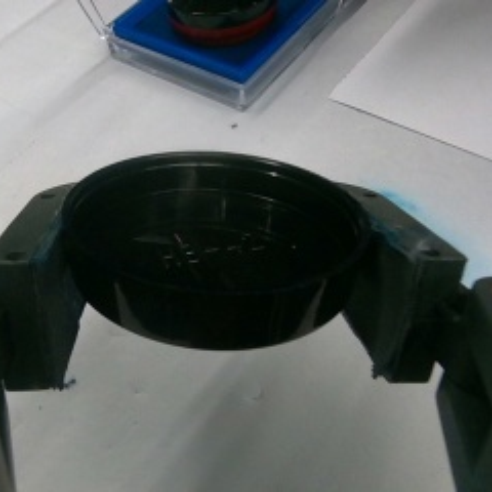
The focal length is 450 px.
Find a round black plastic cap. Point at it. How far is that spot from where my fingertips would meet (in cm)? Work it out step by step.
Where the fingertips would meet: at (202, 227), depth: about 10.8 cm
Round black plastic cap: at (214, 247), depth: about 10.5 cm
Forward = object depth - fingertip depth = 10.5 - 10.8 = -0.3 cm
Right of the fingertips: about 0.3 cm
Down from the fingertips: about 0.5 cm
Distance = sqrt(forward^2 + right^2 + down^2) = sqrt((-0.3)^2 + 0.3^2 + 0.5^2) = 0.7 cm
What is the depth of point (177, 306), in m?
0.072
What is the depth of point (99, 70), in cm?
23.4
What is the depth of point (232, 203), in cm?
11.2
